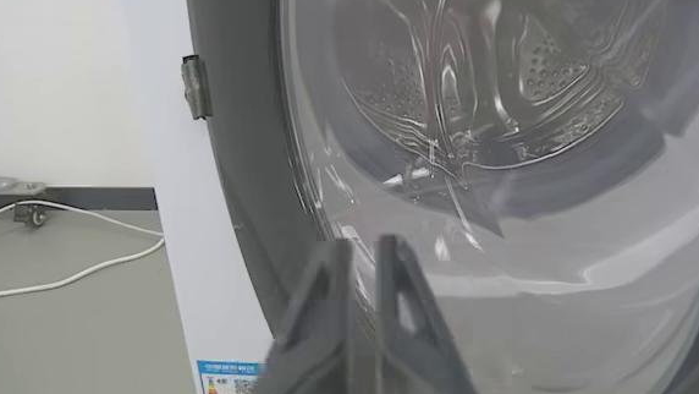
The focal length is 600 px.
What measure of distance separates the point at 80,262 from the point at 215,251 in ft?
2.08

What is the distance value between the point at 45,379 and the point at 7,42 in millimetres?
611

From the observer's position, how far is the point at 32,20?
3.496 feet

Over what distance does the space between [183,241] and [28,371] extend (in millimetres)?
459

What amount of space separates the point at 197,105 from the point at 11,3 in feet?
2.60

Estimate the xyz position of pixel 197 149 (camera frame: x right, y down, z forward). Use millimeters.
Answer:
(-127, -39, 513)

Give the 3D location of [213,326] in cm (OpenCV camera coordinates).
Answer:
(-13.6, 12.9, 60.8)

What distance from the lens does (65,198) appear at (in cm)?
124.3

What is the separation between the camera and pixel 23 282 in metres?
1.04

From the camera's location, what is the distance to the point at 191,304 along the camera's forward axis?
0.60 m

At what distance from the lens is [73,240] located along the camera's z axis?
1.16 meters

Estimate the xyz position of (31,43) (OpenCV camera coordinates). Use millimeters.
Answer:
(-556, -269, 1086)

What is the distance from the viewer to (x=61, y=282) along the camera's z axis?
103.5 cm

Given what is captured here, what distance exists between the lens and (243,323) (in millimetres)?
601

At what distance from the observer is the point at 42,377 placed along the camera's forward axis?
32.97 inches

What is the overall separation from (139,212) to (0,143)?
28.6 centimetres

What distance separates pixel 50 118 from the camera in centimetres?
115.7
